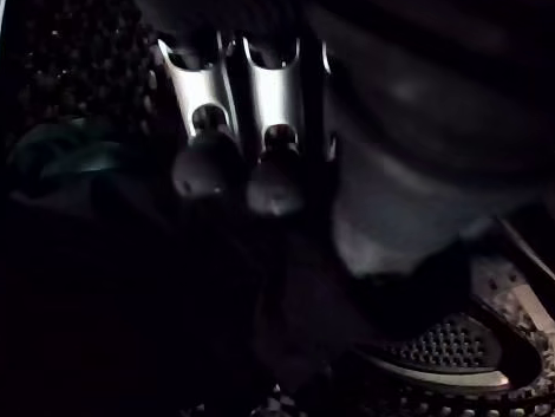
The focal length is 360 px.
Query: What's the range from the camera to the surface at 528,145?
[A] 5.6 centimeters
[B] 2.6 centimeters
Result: A
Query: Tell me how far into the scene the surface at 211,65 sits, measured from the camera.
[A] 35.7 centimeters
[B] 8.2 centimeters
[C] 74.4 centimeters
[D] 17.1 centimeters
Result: B
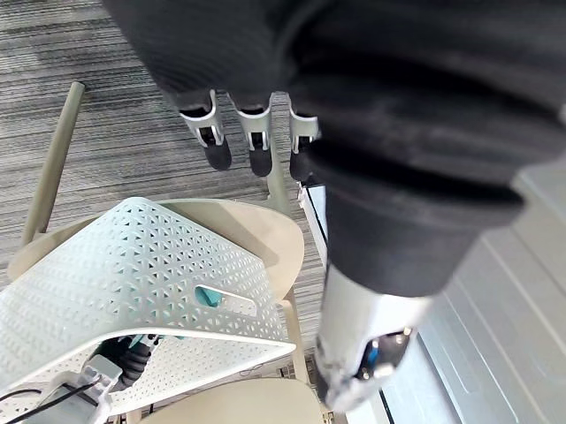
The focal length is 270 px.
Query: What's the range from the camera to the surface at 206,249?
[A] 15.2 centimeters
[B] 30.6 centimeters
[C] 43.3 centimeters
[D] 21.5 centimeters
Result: B
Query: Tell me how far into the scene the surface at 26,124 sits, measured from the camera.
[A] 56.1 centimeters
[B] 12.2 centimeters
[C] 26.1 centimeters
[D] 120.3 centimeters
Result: A
